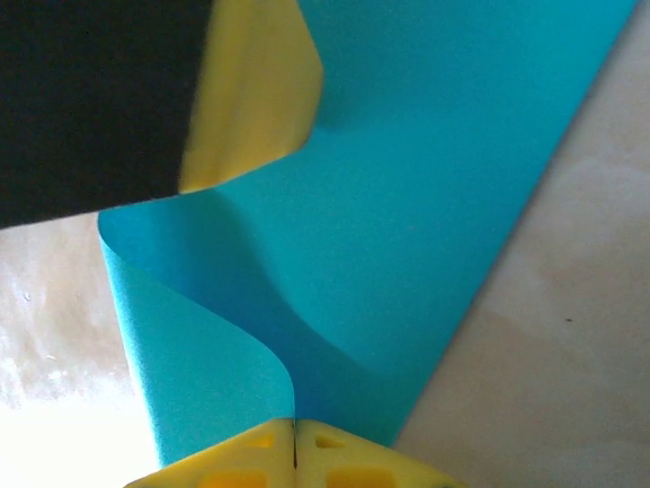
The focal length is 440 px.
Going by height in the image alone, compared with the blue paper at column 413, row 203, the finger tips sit lower.
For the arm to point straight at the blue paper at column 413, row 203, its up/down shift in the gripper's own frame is 48 millimeters up.
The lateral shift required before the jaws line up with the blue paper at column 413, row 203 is 23 millimeters to the right.
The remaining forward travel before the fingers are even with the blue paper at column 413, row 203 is 12 millimeters.
